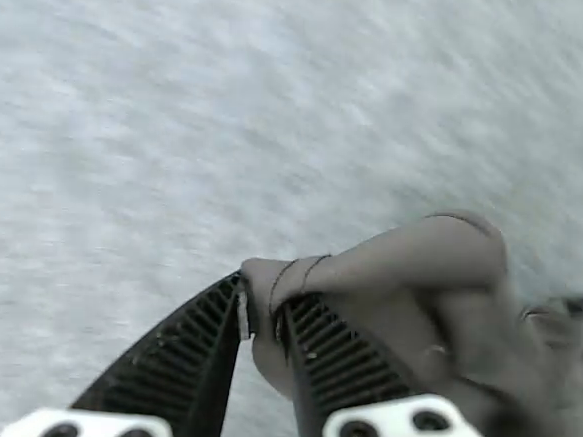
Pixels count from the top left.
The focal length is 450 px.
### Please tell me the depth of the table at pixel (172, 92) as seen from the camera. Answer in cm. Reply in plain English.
In this image, the depth of the table at pixel (172, 92) is roughly 24.5 centimeters.

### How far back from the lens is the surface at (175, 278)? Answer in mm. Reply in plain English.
The camera sees the surface at (175, 278) at a depth of 257 millimeters.

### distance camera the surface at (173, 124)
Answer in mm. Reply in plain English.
The depth of the surface at (173, 124) is 247 millimeters.

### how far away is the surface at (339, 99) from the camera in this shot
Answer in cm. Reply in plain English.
The estimated depth of the surface at (339, 99) from the camera is 25.0 centimeters.

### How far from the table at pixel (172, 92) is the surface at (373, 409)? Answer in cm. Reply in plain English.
A straight line from the surface at (373, 409) to the table at pixel (172, 92) would be 21.1 centimeters long.

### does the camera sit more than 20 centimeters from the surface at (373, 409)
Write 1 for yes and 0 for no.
0

